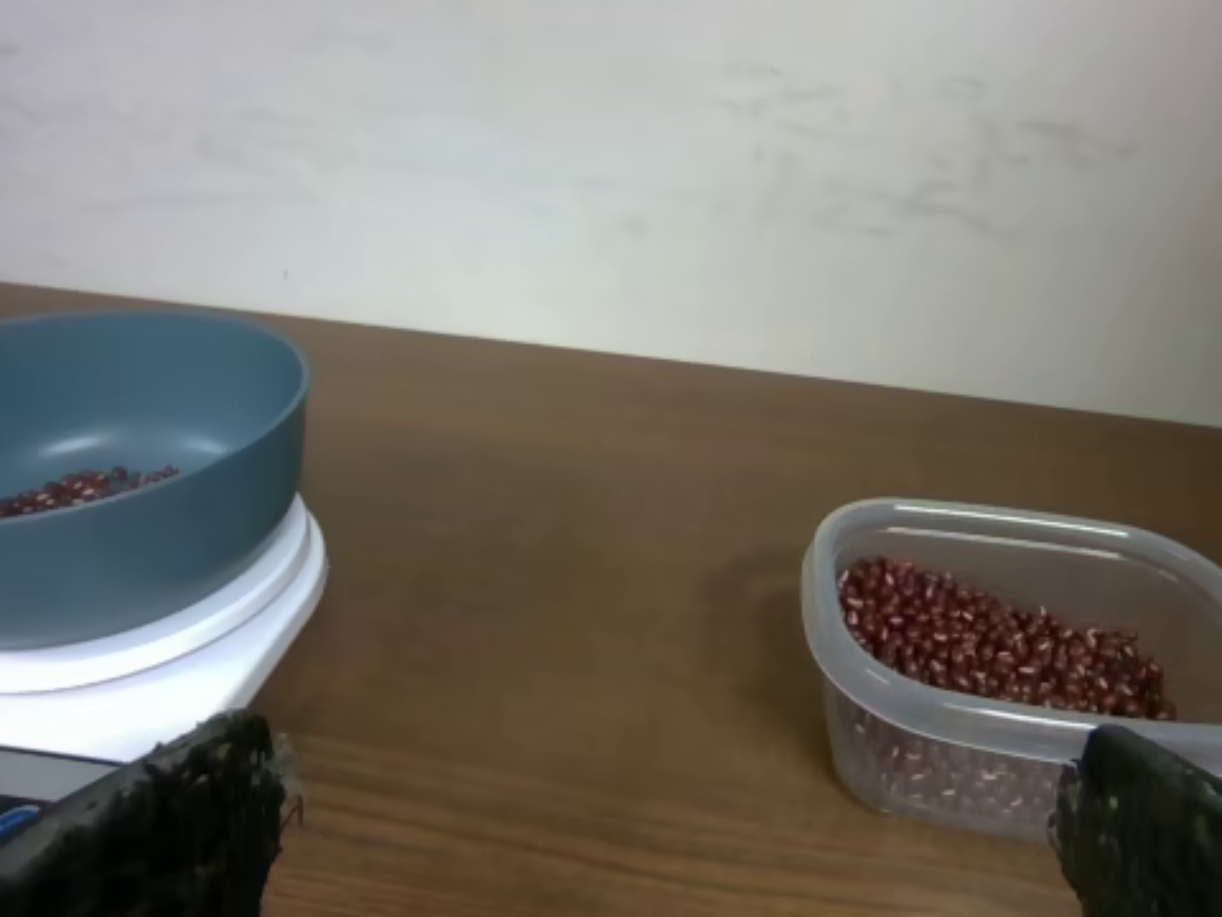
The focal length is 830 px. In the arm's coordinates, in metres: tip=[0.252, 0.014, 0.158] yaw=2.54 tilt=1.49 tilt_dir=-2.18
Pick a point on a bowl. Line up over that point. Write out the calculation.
Bowl: pixel (19, 403)
Where the gripper would land: below the picture
Offset right in the picture ≈ -0.276 m
Offset up in the picture ≈ 0.247 m
Picture right, in the arm's axes = (cos(yaw), sin(yaw)) = (cos(2.54), sin(2.54)) = (-0.824, 0.566)
Picture up, in the arm's axes = (-sin(yaw), cos(yaw)) = (-0.566, -0.824)
Move = offset right * picture right + offset up * picture up = -0.276 * (-0.824, 0.566) + 0.247 * (-0.566, -0.824) = (0.088, -0.360) m
Goal = tip + move = (0.252, 0.014) + (0.088, -0.360) = (0.340, -0.346) m
Length of the move = sqrt(0.088^2 + (-0.360)^2) = 0.371 m
Lined up before the move (within 0.02 m)? 0.371 >= 0.02, so no
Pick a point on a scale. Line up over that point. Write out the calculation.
Scale: pixel (14, 724)
Where the gripper would land: below the picture
Offset right in the picture ≈ -0.209 m
Offset up in the picture ≈ 0.124 m
Picture right, in the arm's axes = (cos(yaw), sin(yaw)) = (cos(2.54), sin(2.54)) = (-0.824, 0.566)
Picture up, in the arm's axes = (-sin(yaw), cos(yaw)) = (-0.566, -0.824)
Move = offset right * picture right + offset up * picture up = -0.209 * (-0.824, 0.566) + 0.124 * (-0.566, -0.824) = (0.102, -0.220) m
Goal = tip + move = (0.252, 0.014) + (0.102, -0.220) = (0.354, -0.206) m
Length of the move = sqrt(0.102^2 + (-0.220)^2) = 0.242 m
Lined up before the move (within 0.02 m)? 0.242 >= 0.02, so no
